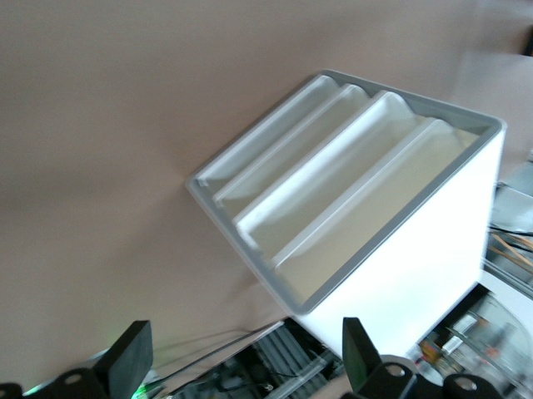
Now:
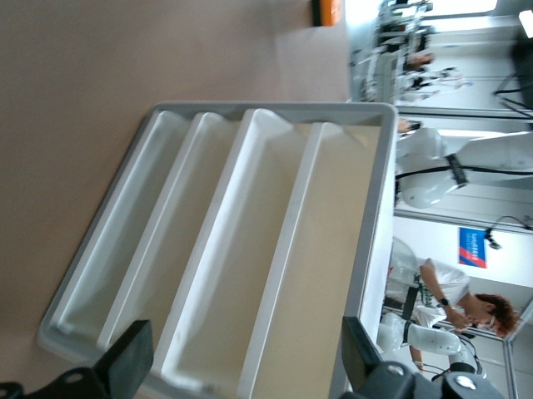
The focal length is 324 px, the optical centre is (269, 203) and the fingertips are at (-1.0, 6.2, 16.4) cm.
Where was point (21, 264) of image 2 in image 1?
[197, 133]
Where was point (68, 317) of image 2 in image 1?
[206, 179]
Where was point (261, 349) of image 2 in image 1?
[296, 247]
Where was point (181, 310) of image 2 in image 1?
[264, 198]
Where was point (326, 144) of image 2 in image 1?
[434, 138]
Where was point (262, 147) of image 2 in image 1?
[382, 124]
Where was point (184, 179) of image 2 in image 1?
[311, 122]
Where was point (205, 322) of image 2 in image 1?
[279, 220]
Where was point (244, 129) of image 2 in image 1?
[371, 102]
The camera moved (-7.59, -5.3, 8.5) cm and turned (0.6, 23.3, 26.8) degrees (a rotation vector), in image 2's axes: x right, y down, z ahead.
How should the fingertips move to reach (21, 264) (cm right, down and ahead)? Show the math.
Match in image 1: (197, 133)
Lens distortion: small
With the camera's turn undone = (197, 133) rotated by (-0.6, -23.3, -26.8) degrees = (9, 205)
Parallax in y = 205 - 264 = -59 px
Pixels from centre = 205 - 203 = 2 px
Depth = (focal length · move down - pixels from centre · move ahead) / parallax = (324 · (-5.3) - 2 · 8.5) / (-59) = (-1717.2 - 17) / (-59) = -1734.2 / (-59) = 29.4 cm
Right of the camera ≈ -22.8 cm
Down from the camera ≈ 5.7 cm
Offset = (right, down, depth) - fingertips = (-22.8, 5.7, 29.4) - (-1.0, 6.2, 16.4) = (-21.8, -0.5, 13.0) cm
Between the fingers? no
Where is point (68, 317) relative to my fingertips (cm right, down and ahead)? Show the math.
Match in image 1: (206, 179)
Lens distortion: small
With the camera's turn undone = (206, 179) rotated by (-0.6, -23.3, -26.8) degrees = (49, 250)
Parallax in y = 250 - 317 = -67 px
Pixels from centre = 250 - 203 = 47 px
Depth = (focal length · move down - pixels from centre · move ahead) / parallax = (324 · (-5.3) - 47 · 8.5) / (-67) = (-1717.2 - 399.5) / (-67) = -2116.7 / (-67) = 31.6 cm
Right of the camera ≈ -19.8 cm
Down from the camera ≈ 11.4 cm
Offset = (right, down, depth) - fingertips = (-19.8, 11.4, 31.6) - (-1.0, 6.2, 16.4) = (-18.8, 5.2, 15.2) cm
Between the fingers? no
